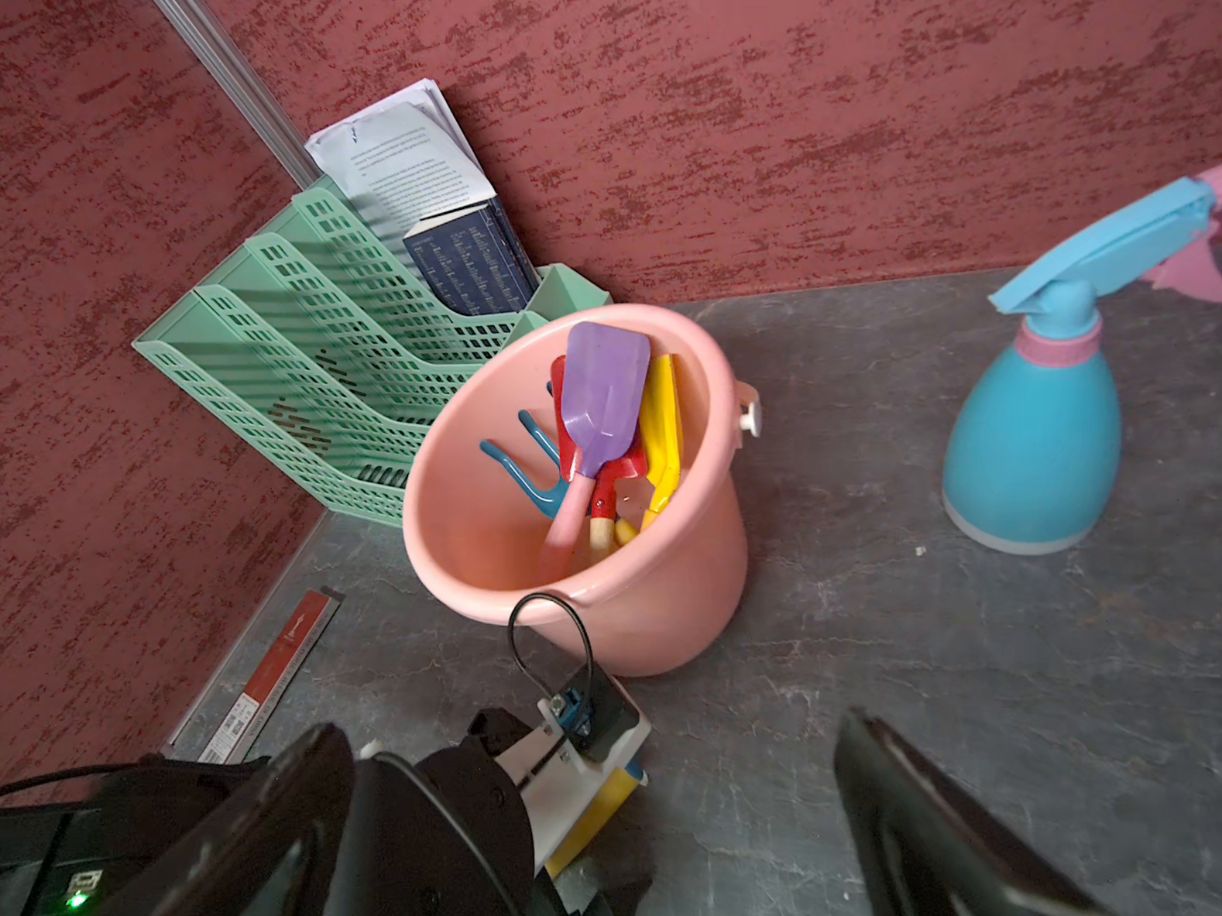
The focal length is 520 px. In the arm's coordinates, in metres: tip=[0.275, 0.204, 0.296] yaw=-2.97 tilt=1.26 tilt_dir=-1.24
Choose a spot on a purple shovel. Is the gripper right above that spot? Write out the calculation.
Purple shovel: pixel (607, 392)
Where the gripper would land: (812, 909)
Error right in the picture ~ -0.048 m
Error up in the picture ~ 0.259 m
Picture right, in the arm's axes = (cos(yaw), sin(yaw)) = (cos(-2.97), sin(-2.97)) = (-0.985, -0.171)
Picture up, in the arm's axes = (-sin(yaw), cos(yaw)) = (0.171, -0.985)
Move = error right * picture right + error up * picture up = -0.048 * (-0.985, -0.171) + 0.259 * (0.171, -0.985) = (0.092, -0.247) m
Target = tip + move = (0.275, 0.204) + (0.092, -0.247) = (0.367, -0.043) m
Length of the move = sqrt(0.092**2 + (-0.247)**2) = 0.264 m
Lined up (within 0.02 m)? 0.264 >= 0.02, so no
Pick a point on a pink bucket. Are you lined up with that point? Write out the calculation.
Pink bucket: pixel (658, 611)
Where the gripper would land: (812, 909)
Error right in the picture ~ -0.038 m
Error up in the picture ~ 0.119 m
Picture right, in the arm's axes = (cos(yaw), sin(yaw)) = (cos(-2.97), sin(-2.97)) = (-0.985, -0.171)
Picture up, in the arm's axes = (-sin(yaw), cos(yaw)) = (0.171, -0.985)
Move = error right * picture right + error up * picture up = -0.038 * (-0.985, -0.171) + 0.119 * (0.171, -0.985) = (0.058, -0.111) m
Target = tip + move = (0.275, 0.204) + (0.058, -0.111) = (0.333, 0.093) m
Length of the move = sqrt(0.058**2 + (-0.111)**2) = 0.125 m
Lined up (within 0.02 m)? 0.125 >= 0.02, so no
